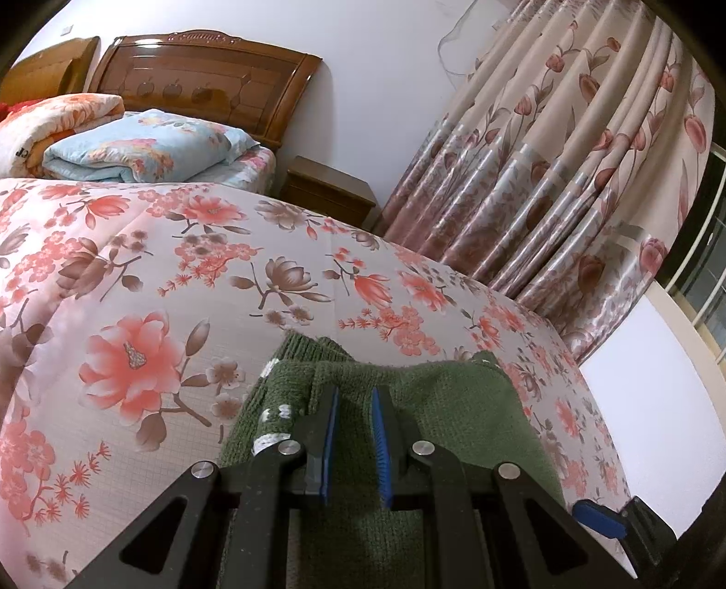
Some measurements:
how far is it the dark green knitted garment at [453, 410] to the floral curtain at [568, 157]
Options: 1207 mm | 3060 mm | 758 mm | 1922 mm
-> 758 mm
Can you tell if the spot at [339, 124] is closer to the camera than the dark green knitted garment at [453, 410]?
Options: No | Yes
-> No
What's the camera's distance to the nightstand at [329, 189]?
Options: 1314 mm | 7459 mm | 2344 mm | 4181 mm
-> 1314 mm
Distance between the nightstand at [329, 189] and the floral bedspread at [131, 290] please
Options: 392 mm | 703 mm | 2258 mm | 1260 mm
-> 1260 mm
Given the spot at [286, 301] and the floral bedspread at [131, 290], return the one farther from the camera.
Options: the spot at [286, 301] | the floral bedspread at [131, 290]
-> the spot at [286, 301]
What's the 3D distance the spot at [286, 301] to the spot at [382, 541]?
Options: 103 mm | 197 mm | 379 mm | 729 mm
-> 197 mm
